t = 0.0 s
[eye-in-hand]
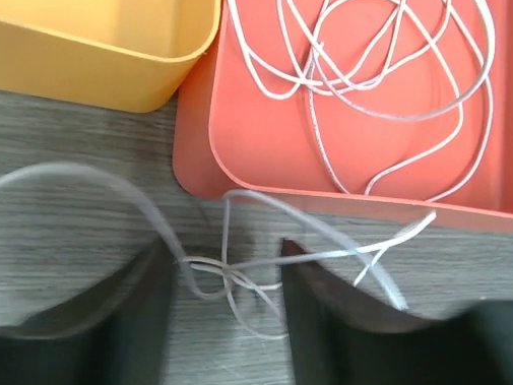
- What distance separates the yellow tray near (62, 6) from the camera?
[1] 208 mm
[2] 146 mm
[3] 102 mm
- [2]
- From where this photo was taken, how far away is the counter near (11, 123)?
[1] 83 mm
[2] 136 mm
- [2]
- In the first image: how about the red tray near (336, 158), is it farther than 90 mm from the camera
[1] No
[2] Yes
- [2]
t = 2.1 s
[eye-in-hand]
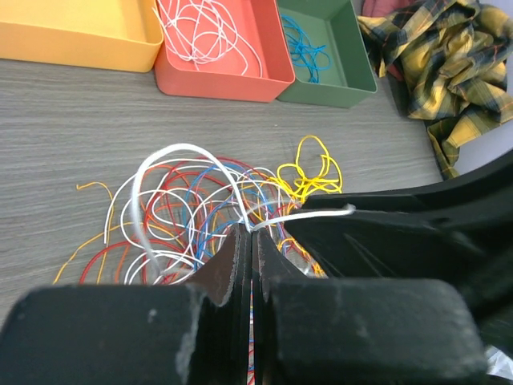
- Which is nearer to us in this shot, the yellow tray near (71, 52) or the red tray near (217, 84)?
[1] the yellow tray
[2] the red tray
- [1]
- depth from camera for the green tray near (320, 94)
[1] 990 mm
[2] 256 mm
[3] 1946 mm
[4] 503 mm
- [4]
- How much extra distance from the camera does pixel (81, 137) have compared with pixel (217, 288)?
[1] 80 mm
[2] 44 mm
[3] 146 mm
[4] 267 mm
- [4]
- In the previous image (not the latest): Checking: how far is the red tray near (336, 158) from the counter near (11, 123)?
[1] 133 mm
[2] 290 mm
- [1]
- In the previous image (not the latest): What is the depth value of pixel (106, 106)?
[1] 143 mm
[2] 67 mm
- [1]
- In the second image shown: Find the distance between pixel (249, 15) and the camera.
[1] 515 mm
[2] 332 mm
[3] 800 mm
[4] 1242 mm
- [1]
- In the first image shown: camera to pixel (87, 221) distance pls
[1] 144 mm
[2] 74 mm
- [1]
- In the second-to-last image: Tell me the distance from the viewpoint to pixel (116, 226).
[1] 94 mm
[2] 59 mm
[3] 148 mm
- [3]
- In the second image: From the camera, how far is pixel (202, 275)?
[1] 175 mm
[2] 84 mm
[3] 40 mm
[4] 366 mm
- [2]
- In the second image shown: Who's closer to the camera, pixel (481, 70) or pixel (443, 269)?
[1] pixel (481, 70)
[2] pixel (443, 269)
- [2]
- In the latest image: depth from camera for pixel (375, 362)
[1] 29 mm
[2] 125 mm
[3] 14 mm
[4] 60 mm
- [1]
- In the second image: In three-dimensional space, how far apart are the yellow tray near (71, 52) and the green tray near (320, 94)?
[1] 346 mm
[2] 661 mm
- [1]
